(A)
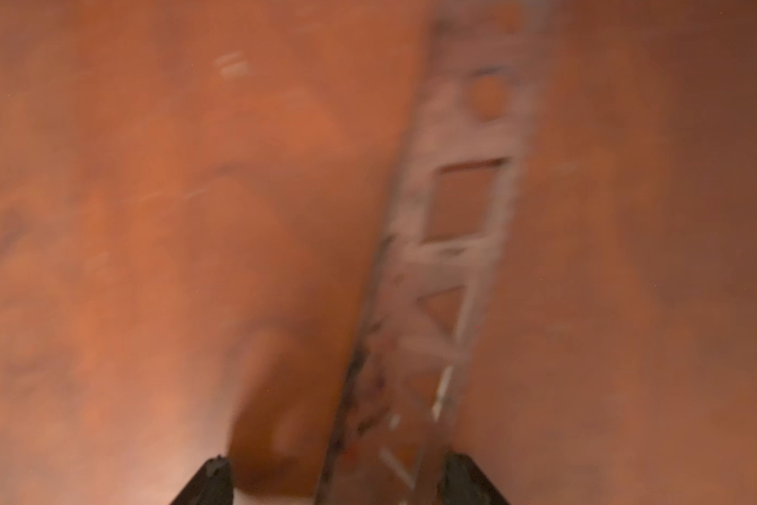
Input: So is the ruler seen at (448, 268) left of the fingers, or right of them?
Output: right
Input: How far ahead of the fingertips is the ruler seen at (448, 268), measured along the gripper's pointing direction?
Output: approximately 0.024 m
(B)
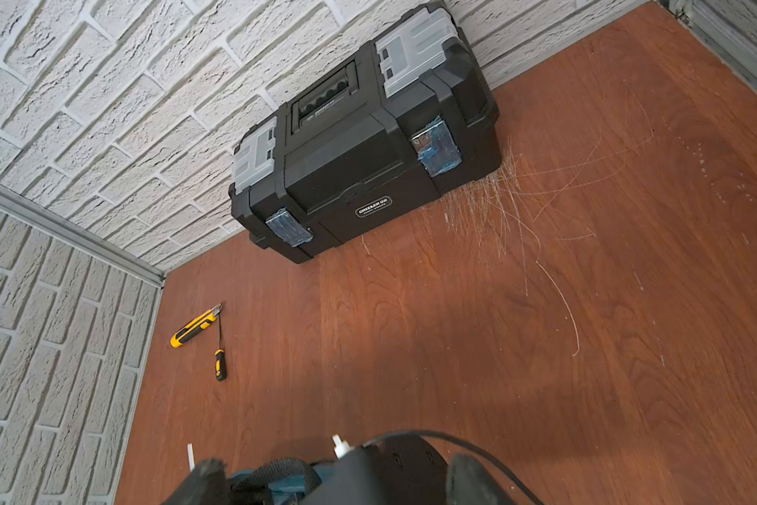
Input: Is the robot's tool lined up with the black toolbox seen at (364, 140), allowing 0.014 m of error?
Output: no
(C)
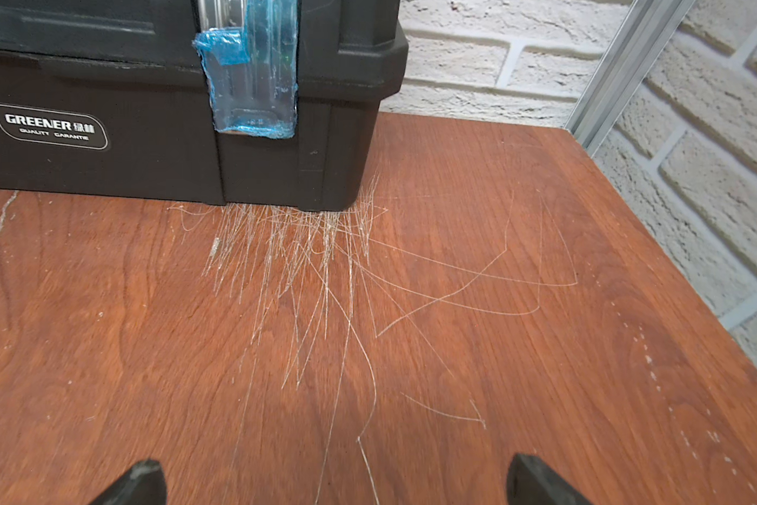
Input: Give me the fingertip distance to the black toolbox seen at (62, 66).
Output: approximately 0.219 m
